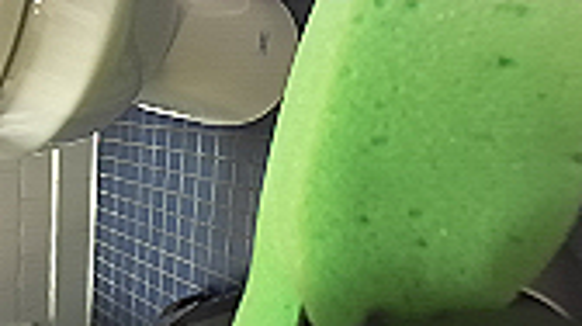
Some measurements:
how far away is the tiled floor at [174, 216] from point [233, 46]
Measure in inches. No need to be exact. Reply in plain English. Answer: I'd say 18 inches.
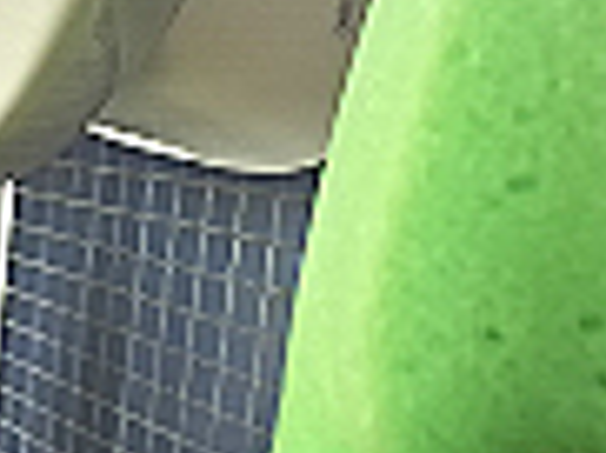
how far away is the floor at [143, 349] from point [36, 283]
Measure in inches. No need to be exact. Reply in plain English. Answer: I'd say 9 inches.
